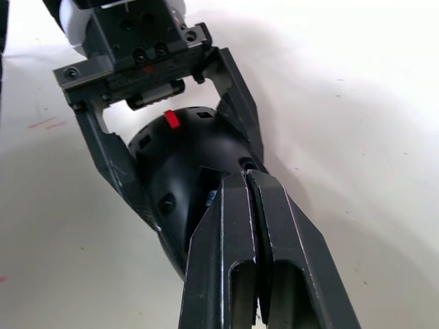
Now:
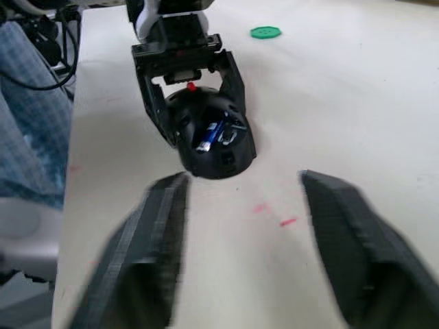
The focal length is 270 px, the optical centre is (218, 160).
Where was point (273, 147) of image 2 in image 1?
[312, 209]
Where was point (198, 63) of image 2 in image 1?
[177, 74]
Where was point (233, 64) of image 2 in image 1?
[234, 71]
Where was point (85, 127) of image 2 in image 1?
[16, 185]
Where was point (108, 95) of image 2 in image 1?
[48, 117]
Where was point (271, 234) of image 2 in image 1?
out of view
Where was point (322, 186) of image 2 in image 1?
on the gripper
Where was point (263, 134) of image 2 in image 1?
[291, 182]
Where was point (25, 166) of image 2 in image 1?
out of view
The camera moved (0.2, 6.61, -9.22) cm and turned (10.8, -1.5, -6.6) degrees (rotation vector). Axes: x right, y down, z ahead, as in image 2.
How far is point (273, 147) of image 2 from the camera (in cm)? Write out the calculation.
Same point in image 1: (312, 209)
Lens distortion: small
Without the rotation = (312, 209) rotated by (-10.8, 1.5, 6.6) degrees = (316, 277)
Disparity in y = 277 - 147 = 130 px
Pixels from centre = 277 - 160 = 117 px
Depth = (focal length * move down - pixels from centre * move ahead) / disparity = (270 * 6.61 - 117 * (-9.22)) / 130 = (1784.7 - (-1078.74)) / 130 = 2863.44 / 130 = 22.0 cm
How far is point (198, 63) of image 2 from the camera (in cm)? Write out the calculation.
Same point in image 1: (177, 74)
Lens distortion: small
Without the rotation = (177, 74) rotated by (-10.8, 1.5, 6.6) degrees = (193, 124)
Disparity in y = 124 - 63 = 61 px
Pixels from centre = 124 - 160 = -36 px
Depth = (focal length * move down - pixels from centre * move ahead) / disparity = (270 * 6.61 - (-36) * (-9.22)) / 61 = (1784.7 - 331.92) / 61 = 1452.78 / 61 = 23.8 cm
